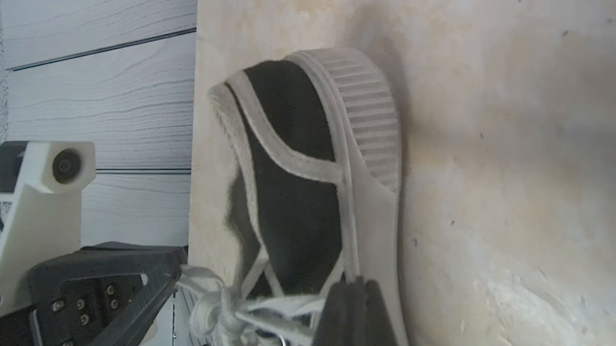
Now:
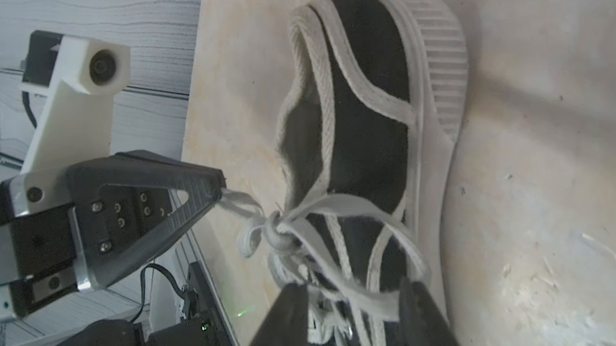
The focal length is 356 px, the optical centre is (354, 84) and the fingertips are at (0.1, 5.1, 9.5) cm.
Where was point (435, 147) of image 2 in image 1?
[373, 201]
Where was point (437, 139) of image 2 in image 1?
[373, 193]
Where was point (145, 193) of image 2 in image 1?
[112, 285]
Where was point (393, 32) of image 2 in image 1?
[312, 94]
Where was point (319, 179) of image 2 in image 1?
[261, 247]
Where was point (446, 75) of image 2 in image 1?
[372, 128]
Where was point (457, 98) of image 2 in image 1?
[389, 148]
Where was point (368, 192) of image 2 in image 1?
[307, 255]
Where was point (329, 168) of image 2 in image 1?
[261, 237]
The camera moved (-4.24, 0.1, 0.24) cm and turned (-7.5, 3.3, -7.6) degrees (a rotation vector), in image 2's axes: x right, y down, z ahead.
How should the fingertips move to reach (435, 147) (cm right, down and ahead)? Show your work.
Match in image 1: (373, 201)
Lens distortion: small
Without the rotation = (373, 201) rotated by (7.5, -3.3, 7.6) degrees = (340, 151)
Shift in x = 340 - 435 = -95 px
Pixels from centre = 340 - 354 = -14 px
Depth = (focal length × move right - pixels from centre × move ahead) / shift = (356 × (-4.24) - (-14) × 0.24) / (-95) = (-1509.44 - (-3.36)) / (-95) = -1506.08 / (-95) = 15.9 cm
Right of the camera ≈ 3.6 cm
Down from the camera ≈ 2.6 cm
From the fingertips = (right, down, depth) - fingertips = (3.6, 2.6, 15.9) - (0.1, 5.1, 9.5) = (3.5, -2.5, 6.4) cm
Between the fingers? no
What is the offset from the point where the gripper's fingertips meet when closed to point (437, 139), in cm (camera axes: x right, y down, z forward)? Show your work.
Match in image 1: (373, 193)
Lens distortion: small
Without the rotation = (373, 193) rotated by (7.5, -3.3, 7.6) degrees = (341, 144)
Shift in x = 341 - 437 = -96 px
Pixels from centre = 341 - 354 = -13 px
Depth = (focal length × move right - pixels from centre × move ahead) / shift = (356 × (-4.24) - (-13) × 0.24) / (-96) = (-1509.44 - (-3.12)) / (-96) = -1506.32 / (-96) = 15.7 cm
Right of the camera = (x - centre x) × depth / focal length = (437 - 354) × 15.7 / 356 = 3.7 cm
Down from the camera = (y - centre y) × depth / focal length = (139 - 84) × 15.7 / 356 = 2.4 cm
From the fingertips = (right, down, depth) - fingertips = (3.7, 2.4, 15.7) - (0.1, 5.1, 9.5) = (3.6, -2.7, 6.2) cm
Between the fingers? no
